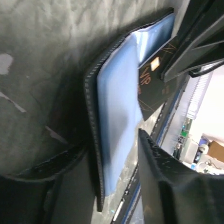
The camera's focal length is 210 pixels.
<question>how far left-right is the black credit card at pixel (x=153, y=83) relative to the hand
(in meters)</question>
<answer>right: 0.030 m</answer>
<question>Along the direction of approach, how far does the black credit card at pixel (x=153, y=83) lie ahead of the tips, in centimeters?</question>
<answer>approximately 5.6 cm</answer>
